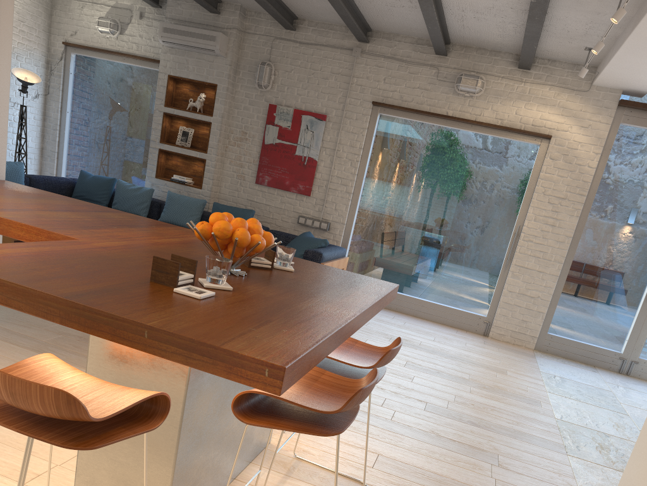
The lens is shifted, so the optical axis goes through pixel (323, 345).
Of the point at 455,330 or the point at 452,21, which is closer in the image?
the point at 452,21

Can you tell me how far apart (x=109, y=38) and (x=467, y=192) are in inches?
197

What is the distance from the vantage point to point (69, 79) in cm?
745

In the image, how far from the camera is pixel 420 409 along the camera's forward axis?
380cm

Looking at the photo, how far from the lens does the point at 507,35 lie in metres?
5.38

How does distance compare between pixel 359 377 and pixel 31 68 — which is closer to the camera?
pixel 359 377

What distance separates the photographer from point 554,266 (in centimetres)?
621

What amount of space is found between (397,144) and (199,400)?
5.46m

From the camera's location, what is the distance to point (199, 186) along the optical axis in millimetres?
7207

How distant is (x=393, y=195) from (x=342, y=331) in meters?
5.25

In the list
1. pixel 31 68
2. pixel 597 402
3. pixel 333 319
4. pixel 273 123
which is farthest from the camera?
pixel 31 68

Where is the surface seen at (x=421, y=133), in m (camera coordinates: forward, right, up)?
(6.39, 1.13, 2.46)

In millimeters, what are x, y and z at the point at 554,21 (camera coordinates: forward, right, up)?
(4740, 1987, 2789)

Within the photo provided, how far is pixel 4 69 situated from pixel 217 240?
7.13 ft

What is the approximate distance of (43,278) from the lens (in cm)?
151

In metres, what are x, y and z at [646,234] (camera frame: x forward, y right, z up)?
(5.97, 3.50, 1.21)

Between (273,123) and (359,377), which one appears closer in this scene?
(359,377)

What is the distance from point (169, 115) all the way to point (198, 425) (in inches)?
246

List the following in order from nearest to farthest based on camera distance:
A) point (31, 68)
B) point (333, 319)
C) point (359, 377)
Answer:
point (333, 319) → point (359, 377) → point (31, 68)

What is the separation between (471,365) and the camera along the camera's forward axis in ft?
17.1

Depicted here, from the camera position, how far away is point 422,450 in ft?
10.4

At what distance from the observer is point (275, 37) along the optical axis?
21.4 ft

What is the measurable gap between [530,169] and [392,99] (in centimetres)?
175
